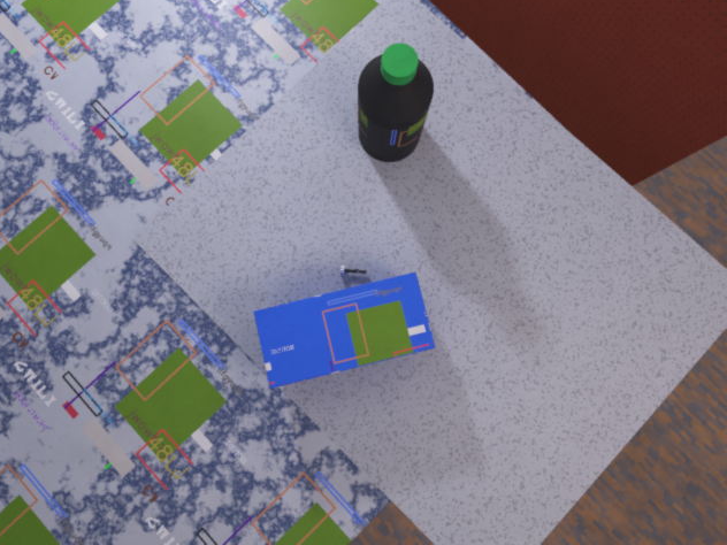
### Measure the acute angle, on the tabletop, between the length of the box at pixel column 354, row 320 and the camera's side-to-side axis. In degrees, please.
About 14°.

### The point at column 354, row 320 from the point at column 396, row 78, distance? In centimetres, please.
About 21 centimeters.

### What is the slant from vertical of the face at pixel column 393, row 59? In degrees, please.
About 90°.

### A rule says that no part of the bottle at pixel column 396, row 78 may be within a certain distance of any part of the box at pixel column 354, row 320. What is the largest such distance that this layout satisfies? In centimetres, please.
About 13 centimeters.

